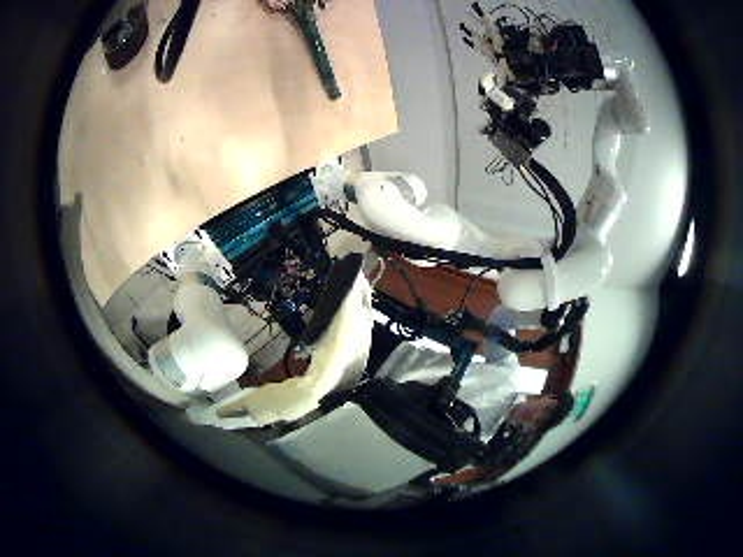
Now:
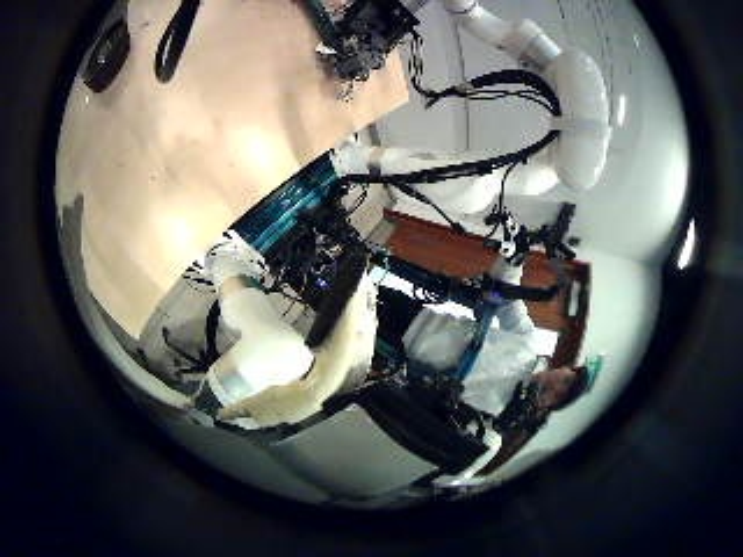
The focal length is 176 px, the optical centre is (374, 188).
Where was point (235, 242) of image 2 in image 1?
[204, 243]
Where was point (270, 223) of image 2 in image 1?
[242, 232]
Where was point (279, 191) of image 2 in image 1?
[256, 200]
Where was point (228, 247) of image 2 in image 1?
[197, 246]
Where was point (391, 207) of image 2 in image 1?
hidden
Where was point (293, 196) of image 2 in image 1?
[268, 208]
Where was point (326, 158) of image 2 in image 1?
[306, 176]
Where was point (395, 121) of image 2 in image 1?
[388, 153]
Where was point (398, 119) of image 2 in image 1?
[391, 151]
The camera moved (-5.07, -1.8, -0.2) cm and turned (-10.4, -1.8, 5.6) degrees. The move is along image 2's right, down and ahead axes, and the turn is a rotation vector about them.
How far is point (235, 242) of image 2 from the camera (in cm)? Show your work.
In image 1: (204, 243)
Lens distortion: too large to triangulate
Depth by eye ~ 32.5 cm
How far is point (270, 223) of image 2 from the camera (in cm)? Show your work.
In image 1: (242, 232)
Lens distortion: too large to triangulate
Depth by eye ~ 40.8 cm
